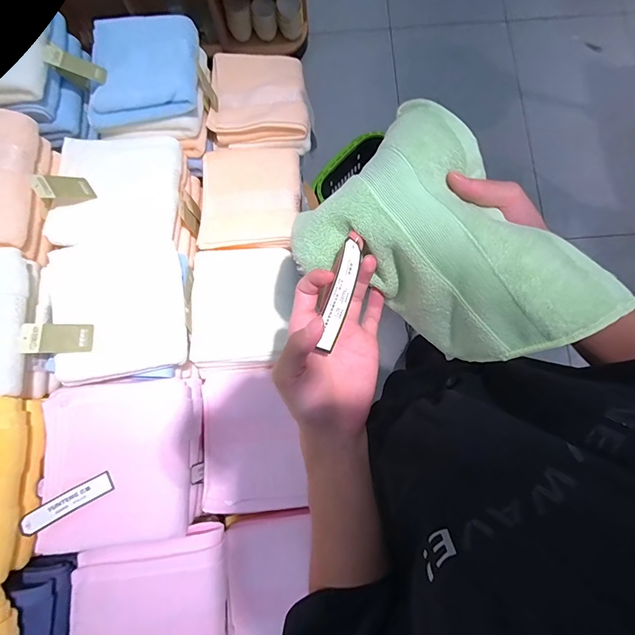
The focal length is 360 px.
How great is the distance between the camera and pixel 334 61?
194.3 centimetres

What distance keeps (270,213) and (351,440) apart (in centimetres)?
41.3

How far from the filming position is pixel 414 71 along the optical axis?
1.806m

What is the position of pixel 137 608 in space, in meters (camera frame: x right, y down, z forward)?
(-0.214, 0.347, 0.437)

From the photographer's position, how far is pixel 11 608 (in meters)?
0.402

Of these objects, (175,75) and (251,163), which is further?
(251,163)

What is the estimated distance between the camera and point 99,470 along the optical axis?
1.518 feet

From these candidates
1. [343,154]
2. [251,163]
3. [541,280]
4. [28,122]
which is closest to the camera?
[541,280]

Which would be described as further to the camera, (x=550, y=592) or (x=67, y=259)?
(x=67, y=259)

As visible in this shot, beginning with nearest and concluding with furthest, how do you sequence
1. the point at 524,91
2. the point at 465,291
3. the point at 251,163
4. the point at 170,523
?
the point at 465,291, the point at 170,523, the point at 251,163, the point at 524,91

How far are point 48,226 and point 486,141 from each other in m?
1.836

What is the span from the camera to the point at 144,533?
451 millimetres

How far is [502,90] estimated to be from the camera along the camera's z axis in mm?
1773

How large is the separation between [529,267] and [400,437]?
8.62 inches

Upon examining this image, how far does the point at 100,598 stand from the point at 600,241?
2134mm

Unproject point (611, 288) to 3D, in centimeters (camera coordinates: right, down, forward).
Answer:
(21.8, -2.1, 26.7)

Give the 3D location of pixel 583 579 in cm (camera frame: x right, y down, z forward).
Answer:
(14.2, 13.9, 19.3)

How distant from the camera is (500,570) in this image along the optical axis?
0.222 metres

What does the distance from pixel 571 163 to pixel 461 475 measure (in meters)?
2.004

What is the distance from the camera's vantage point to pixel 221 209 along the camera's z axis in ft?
2.027

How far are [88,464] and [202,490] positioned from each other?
0.157m

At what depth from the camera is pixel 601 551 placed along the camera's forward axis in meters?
0.197
